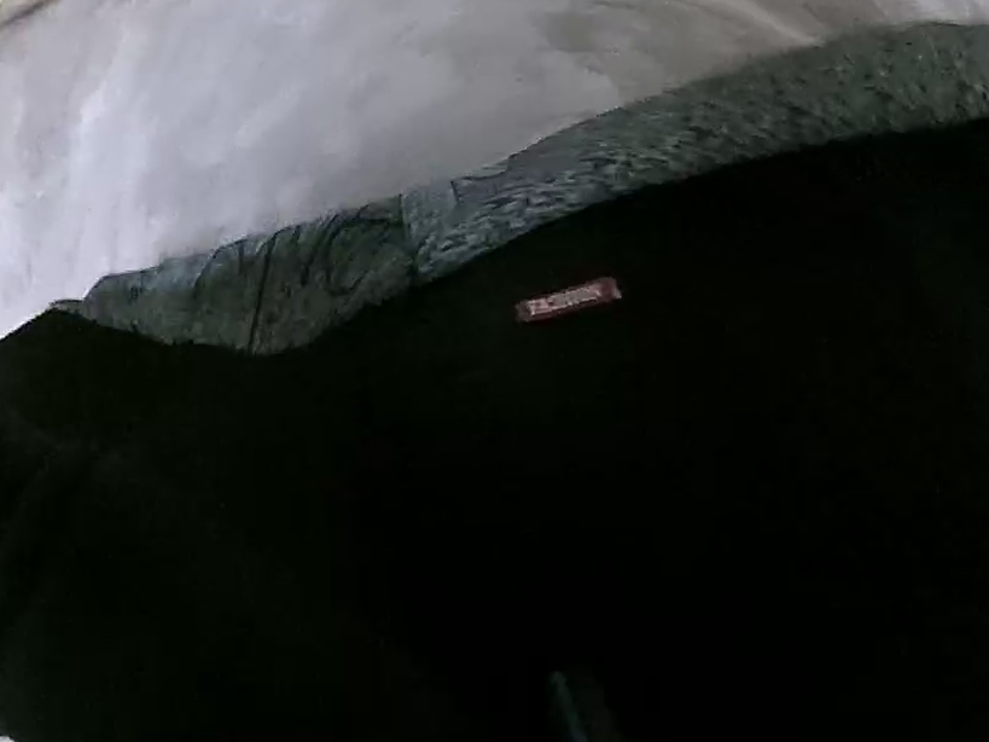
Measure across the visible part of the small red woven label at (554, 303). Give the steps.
Actual size ≈ 2.4 cm
Edges: (516, 314), (619, 286)
Apparent size = √((619 − 516)² + (314 − 286)²) = 107 px
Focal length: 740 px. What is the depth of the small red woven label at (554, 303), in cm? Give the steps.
Depth = focal length × actual size / apparent size = 740 × 2.4 / 107 = 16.6 cm
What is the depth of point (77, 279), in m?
0.291
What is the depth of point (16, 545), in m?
0.087
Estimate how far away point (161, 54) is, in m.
0.346
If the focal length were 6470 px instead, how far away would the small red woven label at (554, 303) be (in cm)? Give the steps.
Depth = focal length × actual size / apparent size = 6470 × 2.4 / 107 = 145.1 cm
